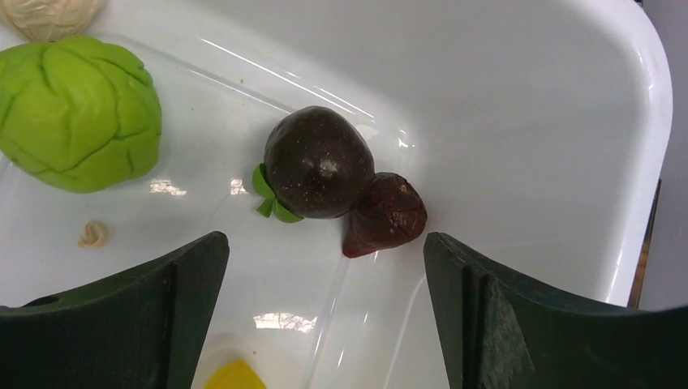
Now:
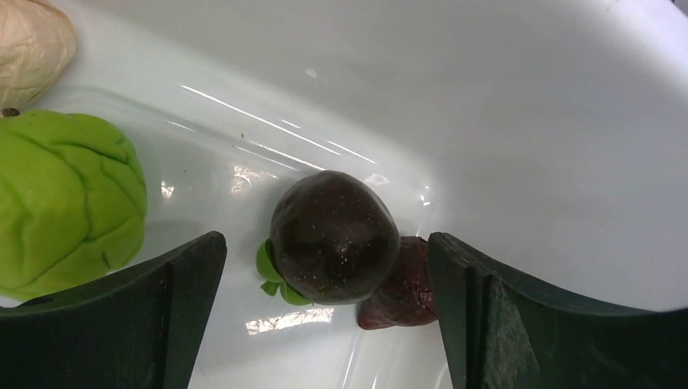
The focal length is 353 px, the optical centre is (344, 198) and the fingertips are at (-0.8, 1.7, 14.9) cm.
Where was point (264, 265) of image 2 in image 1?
[260, 183]
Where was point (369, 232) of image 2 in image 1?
[345, 147]
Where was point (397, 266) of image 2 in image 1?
[374, 191]
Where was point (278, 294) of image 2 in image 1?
[272, 214]
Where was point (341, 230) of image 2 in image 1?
[321, 144]
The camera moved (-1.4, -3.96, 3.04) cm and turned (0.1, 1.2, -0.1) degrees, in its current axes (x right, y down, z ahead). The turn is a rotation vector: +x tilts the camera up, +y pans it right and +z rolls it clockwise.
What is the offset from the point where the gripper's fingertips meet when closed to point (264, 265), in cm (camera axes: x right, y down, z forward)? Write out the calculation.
Same point in image 1: (260, 183)
Lens distortion: small
Without the rotation = (260, 183) rotated by (-0.1, -1.2, 0.1) degrees = (252, 183)
Shift in y = 183 - 265 = -82 px
Pixels from centre = 183 - 198 = -15 px
Depth = (focal length · move down - pixels from centre · move ahead) / shift = (353 · (-3.96) - (-15) · 3.04) / (-82) = (-1397.88 - (-45.6)) / (-82) = -1352.28 / (-82) = 16.5 cm
Right of the camera = (x - centre x) · depth / focal length = (264 - 344) · 16.5 / 353 = -3.7 cm
Down from the camera = (y - centre y) · depth / focal length = (265 - 198) · 16.5 / 353 = 3.1 cm
Offset = (right, down, depth) - fingertips = (-3.7, 3.1, 16.5) - (-0.8, 1.7, 14.9) = (-2.9, 1.4, 1.6) cm
Between the fingers? no
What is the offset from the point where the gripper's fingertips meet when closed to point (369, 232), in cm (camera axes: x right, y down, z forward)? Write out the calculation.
Same point in image 1: (345, 147)
Lens distortion: small
Without the rotation = (345, 147) rotated by (-0.1, -1.2, 0.1) degrees = (338, 148)
Shift in y = 148 - 232 = -84 px
Pixels from centre = 148 - 198 = -50 px
Depth = (focal length · move down - pixels from centre · move ahead) / shift = (353 · (-3.96) - (-50) · 3.04) / (-84) = (-1397.88 - (-152)) / (-84) = -1245.88 / (-84) = 14.8 cm
Right of the camera = (x - centre x) · depth / focal length = (369 - 344) · 14.8 / 353 = 1.0 cm
Down from the camera = (y - centre y) · depth / focal length = (232 - 198) · 14.8 / 353 = 1.4 cm
Offset = (right, down, depth) - fingertips = (1.0, 1.4, 14.8) - (-0.8, 1.7, 14.9) = (1.8, -0.3, -0.1) cm
Between the fingers? yes
